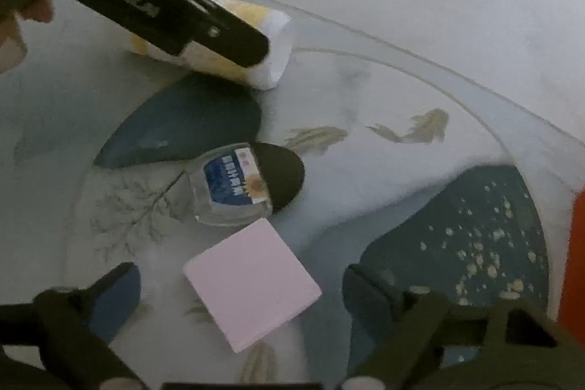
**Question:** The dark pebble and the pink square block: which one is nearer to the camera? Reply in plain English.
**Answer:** That would be the pink square block.

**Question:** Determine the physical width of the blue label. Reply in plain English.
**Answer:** Probably around 2.3cm.

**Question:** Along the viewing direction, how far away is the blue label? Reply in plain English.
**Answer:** Its depth is about 17.6cm.

